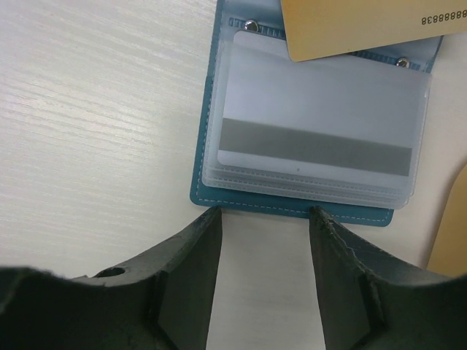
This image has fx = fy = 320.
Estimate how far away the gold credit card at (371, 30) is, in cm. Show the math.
Actual size ~ 7.1 cm
Edge pixels: (286, 30), (464, 30)
Size in the image = 464 - 286 = 178 px
Depth = focal length * actual size / size in the image = 320 * 7.1 / 178 = 12.8 cm
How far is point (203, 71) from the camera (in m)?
0.135
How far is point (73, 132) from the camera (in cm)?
13.2
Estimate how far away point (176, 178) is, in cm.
14.4
